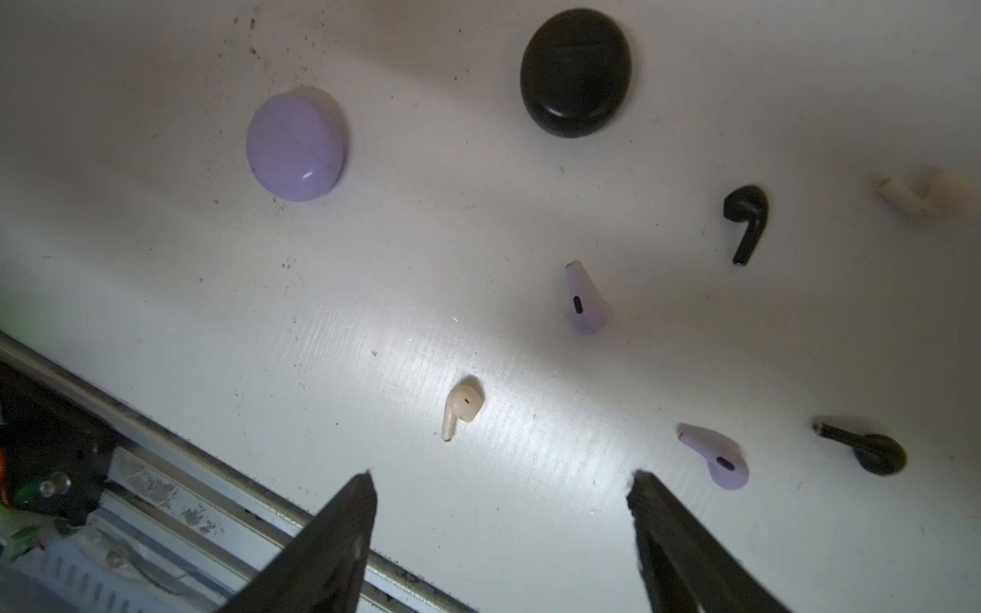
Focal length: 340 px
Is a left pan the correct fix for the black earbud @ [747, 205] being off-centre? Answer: no
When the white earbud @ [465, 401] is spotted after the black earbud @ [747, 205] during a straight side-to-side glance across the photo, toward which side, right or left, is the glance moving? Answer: left
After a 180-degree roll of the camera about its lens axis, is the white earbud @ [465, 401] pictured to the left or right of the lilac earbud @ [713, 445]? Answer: right
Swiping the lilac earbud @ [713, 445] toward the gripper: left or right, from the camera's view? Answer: left
